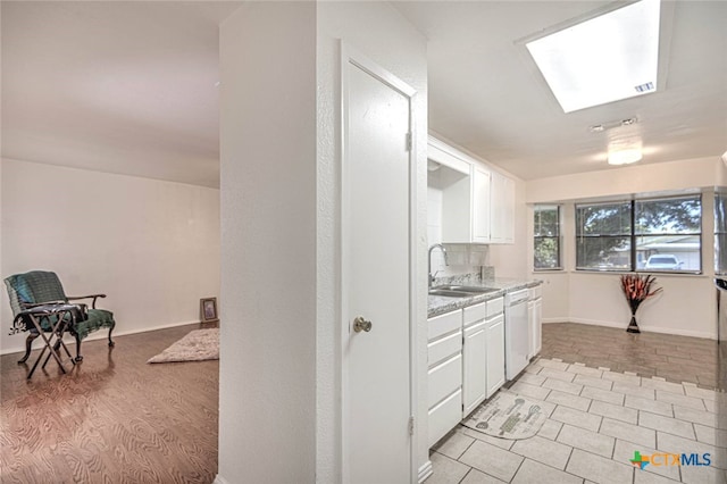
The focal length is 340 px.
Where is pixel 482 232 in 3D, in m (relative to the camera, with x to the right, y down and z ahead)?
(1.24, -0.10, 3.52)

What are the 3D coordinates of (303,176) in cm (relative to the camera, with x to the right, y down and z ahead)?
(-23, -25, 131)

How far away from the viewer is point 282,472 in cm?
136

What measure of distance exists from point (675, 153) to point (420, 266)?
13.9 ft

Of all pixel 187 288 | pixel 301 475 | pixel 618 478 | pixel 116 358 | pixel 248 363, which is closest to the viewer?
pixel 301 475

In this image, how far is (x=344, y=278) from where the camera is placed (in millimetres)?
1343

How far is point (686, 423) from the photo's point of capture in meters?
2.42

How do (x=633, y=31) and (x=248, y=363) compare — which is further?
(x=633, y=31)

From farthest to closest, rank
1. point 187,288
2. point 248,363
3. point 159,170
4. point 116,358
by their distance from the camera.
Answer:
point 187,288 → point 159,170 → point 116,358 → point 248,363

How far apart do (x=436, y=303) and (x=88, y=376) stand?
11.6 feet

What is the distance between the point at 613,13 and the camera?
5.72 feet

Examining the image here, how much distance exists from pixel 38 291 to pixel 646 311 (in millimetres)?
8092

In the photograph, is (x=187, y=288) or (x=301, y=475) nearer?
(x=301, y=475)

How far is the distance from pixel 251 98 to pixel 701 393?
416cm

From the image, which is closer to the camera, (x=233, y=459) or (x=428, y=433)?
(x=233, y=459)

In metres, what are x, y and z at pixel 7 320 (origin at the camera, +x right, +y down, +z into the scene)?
(-4.40, 0.98, 4.16)

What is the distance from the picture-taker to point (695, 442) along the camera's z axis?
2.18 metres

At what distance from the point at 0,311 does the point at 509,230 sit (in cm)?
638

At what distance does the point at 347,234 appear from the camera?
4.49 feet

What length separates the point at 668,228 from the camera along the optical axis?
16.4ft

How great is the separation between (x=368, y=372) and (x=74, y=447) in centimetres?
211

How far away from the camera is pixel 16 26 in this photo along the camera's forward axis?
175 centimetres

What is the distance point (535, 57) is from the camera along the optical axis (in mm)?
2061
